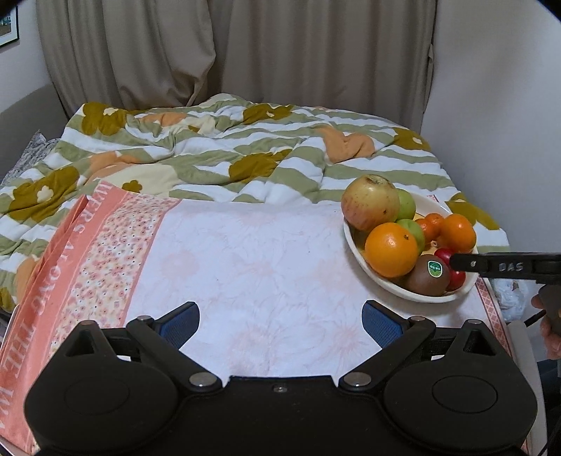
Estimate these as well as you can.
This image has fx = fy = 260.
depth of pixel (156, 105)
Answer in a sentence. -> I'd say 116.1 cm.
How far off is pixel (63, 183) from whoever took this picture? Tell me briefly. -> About 70.7 cm from the camera.
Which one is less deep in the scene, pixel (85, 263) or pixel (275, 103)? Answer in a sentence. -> The nearer one is pixel (85, 263).
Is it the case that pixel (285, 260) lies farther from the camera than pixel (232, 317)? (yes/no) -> Yes.
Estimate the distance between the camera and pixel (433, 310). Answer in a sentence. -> It's 27.5 cm away.
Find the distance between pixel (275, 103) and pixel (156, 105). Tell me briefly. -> Roughly 66.9 cm in a straight line.
